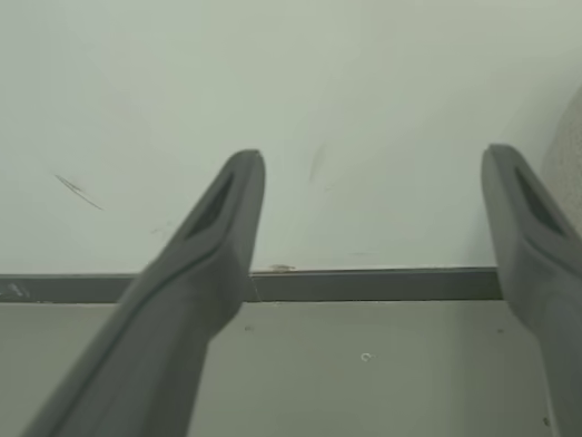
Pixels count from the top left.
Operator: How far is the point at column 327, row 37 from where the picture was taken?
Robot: 38.9 cm.
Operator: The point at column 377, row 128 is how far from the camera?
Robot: 43.8 cm.
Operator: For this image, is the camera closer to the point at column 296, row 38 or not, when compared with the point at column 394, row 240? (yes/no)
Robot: Yes.
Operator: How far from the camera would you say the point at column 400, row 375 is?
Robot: 53.2 cm.
